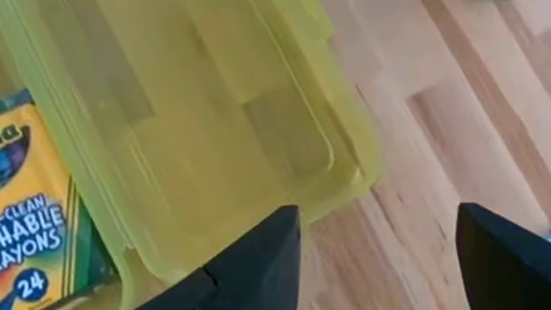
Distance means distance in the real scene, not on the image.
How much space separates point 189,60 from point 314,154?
9.4 cm

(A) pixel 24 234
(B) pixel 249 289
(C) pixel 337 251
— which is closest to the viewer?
(B) pixel 249 289

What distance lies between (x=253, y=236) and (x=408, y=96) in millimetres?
230

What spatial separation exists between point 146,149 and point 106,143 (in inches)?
0.86

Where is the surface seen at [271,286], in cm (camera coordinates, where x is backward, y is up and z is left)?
(-7.7, -2.1, 0.0)

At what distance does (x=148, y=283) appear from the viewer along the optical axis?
26.8 cm

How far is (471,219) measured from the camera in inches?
3.61

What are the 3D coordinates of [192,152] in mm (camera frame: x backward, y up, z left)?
(-290, 2, 47)

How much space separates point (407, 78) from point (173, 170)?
0.153 meters

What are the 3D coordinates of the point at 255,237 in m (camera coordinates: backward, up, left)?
(-0.087, -0.015, 0.003)

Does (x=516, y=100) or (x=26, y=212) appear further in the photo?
(x=516, y=100)

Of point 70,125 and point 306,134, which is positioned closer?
point 70,125

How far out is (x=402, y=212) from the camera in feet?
0.938

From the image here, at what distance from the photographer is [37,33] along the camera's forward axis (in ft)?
0.946

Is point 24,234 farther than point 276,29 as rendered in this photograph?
No

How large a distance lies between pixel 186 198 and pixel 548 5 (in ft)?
0.876

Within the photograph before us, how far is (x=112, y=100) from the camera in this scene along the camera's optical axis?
0.293 m

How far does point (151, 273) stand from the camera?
26.5 centimetres

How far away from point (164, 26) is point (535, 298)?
0.273m

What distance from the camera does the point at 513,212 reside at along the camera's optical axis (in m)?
0.285

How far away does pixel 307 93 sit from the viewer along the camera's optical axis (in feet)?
0.966

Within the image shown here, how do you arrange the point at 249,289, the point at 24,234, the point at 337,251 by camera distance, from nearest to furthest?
1. the point at 249,289
2. the point at 24,234
3. the point at 337,251

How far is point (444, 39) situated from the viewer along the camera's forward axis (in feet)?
0.982
